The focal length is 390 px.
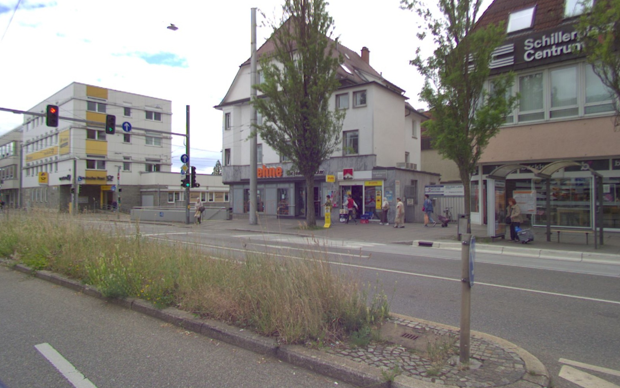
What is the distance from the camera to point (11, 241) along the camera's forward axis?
28.0ft

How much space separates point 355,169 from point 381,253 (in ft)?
44.0

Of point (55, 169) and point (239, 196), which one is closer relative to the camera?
point (239, 196)

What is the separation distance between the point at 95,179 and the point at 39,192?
14.1 meters

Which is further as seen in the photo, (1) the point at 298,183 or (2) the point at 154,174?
(2) the point at 154,174

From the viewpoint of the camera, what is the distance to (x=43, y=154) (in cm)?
5249

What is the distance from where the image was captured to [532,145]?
1778 cm

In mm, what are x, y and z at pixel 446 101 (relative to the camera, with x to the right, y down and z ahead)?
(4868, -3228, 14044)

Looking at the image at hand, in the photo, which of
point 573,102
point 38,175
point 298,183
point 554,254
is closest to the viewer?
point 554,254

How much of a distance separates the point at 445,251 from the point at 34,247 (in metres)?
11.4

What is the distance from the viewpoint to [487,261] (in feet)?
32.8

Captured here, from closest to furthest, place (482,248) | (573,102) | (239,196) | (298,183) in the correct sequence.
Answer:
(482,248), (573,102), (298,183), (239,196)

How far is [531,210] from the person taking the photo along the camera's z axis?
573 inches

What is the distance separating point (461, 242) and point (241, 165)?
2118 cm

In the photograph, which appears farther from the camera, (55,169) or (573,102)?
(55,169)

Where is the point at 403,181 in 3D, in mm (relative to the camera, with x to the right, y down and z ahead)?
(5595, -722, 23676)

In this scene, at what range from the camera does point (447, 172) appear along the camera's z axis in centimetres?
4237

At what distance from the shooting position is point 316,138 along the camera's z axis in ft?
65.7

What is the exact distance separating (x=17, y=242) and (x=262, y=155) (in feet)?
74.1

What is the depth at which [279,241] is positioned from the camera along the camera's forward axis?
50.8 feet

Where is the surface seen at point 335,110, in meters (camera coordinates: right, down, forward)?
(1.61, -5.27, 25.21)

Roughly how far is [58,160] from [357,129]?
41.6m

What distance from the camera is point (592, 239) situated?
48.9 ft
